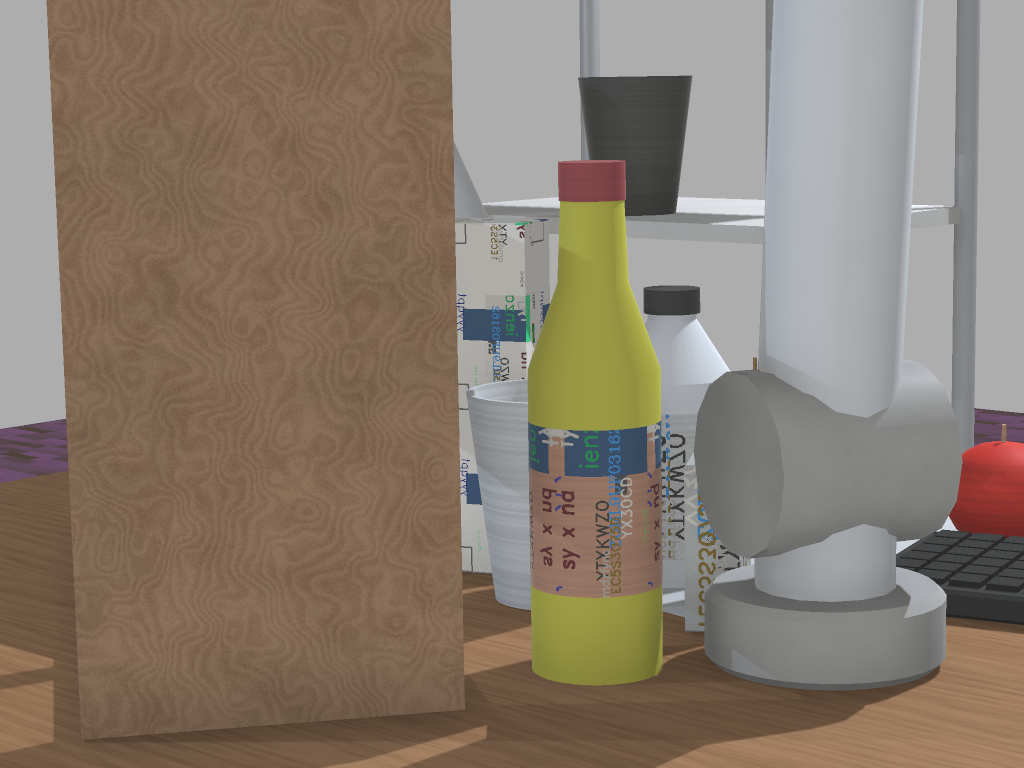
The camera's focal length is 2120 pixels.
1. What's the depth of the bottle at pixel 595,452 in this frame?
A: 930 millimetres
B: 463 millimetres
C: 1868 millimetres
D: 231 millimetres
A
2. Which has the lower depth value, the cup at pixel 639,134 or the spot at pixel 834,526?
A: the spot at pixel 834,526
B: the cup at pixel 639,134
A
3. Tell me the distance from the viewpoint to the spot at pixel 593,200.
A: 1320 millimetres
B: 929 millimetres
B
